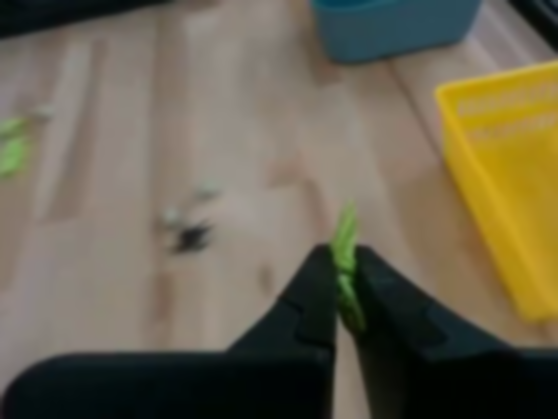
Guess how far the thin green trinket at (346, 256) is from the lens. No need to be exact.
10cm
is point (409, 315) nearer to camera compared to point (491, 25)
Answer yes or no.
yes
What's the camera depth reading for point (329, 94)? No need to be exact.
34cm
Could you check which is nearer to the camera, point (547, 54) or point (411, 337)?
point (411, 337)
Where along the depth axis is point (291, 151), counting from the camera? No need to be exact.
31cm
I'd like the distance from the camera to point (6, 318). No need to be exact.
28cm
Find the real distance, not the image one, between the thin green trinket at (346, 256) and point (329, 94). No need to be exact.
27cm
